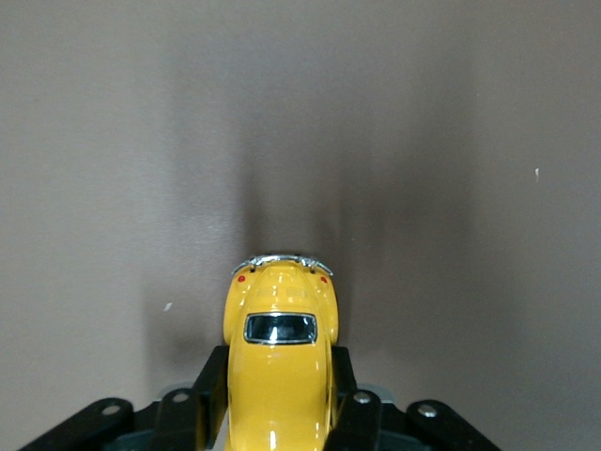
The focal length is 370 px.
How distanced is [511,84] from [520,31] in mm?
22

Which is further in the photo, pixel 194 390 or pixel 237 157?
pixel 237 157

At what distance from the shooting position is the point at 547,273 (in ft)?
0.550

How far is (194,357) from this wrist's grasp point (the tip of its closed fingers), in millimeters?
39

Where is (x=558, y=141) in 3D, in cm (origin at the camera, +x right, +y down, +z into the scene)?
(11.5, -4.0, 16.2)

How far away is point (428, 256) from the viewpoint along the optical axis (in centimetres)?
16.4

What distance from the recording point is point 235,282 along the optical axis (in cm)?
15.2

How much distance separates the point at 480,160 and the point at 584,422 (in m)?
0.138

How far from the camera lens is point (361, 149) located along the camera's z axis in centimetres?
15.7

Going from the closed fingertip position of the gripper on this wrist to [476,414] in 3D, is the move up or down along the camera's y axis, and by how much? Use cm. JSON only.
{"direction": "down", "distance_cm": 2.6}

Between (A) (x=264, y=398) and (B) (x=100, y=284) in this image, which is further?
(B) (x=100, y=284)

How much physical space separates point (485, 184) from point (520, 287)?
0.051 meters

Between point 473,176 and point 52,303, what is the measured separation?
19.3 centimetres

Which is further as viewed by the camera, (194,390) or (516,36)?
(516,36)

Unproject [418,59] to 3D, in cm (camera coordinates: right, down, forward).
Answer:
(4.9, -7.3, 15.5)

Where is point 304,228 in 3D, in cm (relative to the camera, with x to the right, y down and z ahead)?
(0.1, 0.0, 15.9)

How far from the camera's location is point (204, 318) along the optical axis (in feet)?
0.527

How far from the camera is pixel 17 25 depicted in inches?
5.73

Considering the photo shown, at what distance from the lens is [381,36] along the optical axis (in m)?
0.153

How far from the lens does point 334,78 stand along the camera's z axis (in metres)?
0.154

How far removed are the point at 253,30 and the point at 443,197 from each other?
0.356 feet

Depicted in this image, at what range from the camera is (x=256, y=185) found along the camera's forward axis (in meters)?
0.156

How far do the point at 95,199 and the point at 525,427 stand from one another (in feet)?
0.737

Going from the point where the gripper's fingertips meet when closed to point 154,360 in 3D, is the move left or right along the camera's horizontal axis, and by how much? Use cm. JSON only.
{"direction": "left", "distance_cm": 5.6}

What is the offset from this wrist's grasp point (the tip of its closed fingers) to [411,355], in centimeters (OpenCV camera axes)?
(6.0, -0.4, 0.3)
